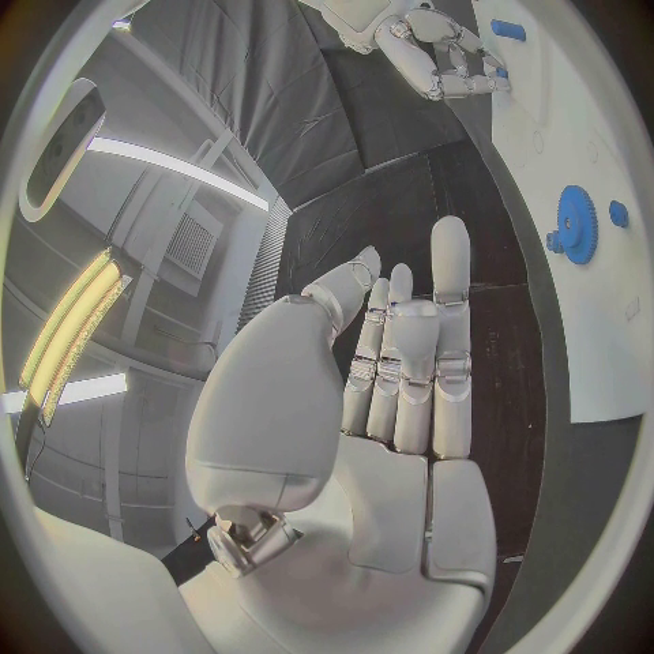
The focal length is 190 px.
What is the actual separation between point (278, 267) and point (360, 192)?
0.666 meters

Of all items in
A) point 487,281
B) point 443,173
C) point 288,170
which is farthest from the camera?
point 288,170

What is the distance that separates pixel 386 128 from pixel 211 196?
169.5 cm

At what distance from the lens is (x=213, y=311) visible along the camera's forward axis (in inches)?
54.54

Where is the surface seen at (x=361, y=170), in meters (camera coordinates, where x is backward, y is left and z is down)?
(-1.020, -0.205, -0.827)

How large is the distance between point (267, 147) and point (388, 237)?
97.5 centimetres

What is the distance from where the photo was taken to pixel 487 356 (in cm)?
54.5

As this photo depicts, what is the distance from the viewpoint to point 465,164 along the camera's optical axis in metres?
0.658

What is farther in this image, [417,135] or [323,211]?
[323,211]

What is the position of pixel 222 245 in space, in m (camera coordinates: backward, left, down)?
(-1.514, 1.024, -0.640)

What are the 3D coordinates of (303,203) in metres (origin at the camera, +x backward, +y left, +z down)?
(-1.294, 0.210, -0.783)

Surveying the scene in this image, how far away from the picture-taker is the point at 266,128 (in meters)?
0.894

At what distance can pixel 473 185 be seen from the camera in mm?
623

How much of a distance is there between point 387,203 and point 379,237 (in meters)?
0.187

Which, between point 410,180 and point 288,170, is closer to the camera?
point 410,180

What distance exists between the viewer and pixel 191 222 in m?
1.269

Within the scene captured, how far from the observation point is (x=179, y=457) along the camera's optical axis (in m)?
1.004

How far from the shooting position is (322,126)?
0.851m

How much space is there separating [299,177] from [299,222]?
0.877 ft

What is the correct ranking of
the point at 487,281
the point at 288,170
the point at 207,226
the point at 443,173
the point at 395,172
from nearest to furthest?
the point at 487,281 < the point at 443,173 < the point at 395,172 < the point at 288,170 < the point at 207,226

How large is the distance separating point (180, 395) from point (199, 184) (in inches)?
54.21

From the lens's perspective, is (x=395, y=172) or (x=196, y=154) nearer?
(x=395, y=172)

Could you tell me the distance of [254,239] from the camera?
1616 millimetres
